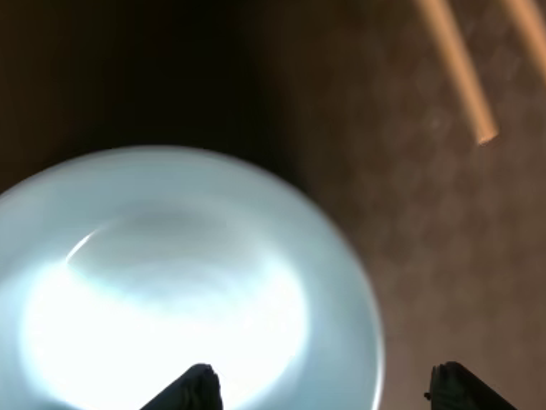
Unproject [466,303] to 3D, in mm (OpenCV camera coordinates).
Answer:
(80, 41, 184)

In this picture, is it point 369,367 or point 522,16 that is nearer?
point 369,367

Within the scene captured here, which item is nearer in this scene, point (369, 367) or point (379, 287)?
point (369, 367)

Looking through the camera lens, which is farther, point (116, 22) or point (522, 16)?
point (522, 16)

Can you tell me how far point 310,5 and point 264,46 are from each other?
0.023 metres

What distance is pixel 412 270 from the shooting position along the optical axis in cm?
18.0

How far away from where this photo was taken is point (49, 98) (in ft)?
0.521

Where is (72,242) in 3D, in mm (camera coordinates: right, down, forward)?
(-65, 13, 158)

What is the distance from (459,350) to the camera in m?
0.185

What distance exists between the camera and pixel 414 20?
0.177m

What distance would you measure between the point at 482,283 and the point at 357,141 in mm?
80

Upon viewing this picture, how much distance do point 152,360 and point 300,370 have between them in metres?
0.051

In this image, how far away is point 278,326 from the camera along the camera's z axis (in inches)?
6.50

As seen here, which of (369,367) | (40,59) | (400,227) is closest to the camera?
(369,367)

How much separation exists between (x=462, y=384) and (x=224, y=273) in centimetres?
10.3

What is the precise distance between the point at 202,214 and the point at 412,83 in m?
0.094

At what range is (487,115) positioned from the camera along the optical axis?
0.183 meters

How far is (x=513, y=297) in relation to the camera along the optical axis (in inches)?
7.39

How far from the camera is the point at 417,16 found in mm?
177

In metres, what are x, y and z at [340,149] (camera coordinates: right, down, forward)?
(0.025, -0.021, 0.174)

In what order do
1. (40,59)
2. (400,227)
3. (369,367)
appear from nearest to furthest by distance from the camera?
(369,367) < (40,59) < (400,227)

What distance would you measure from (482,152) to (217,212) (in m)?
0.109

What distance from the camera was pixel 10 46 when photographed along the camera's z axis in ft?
0.514
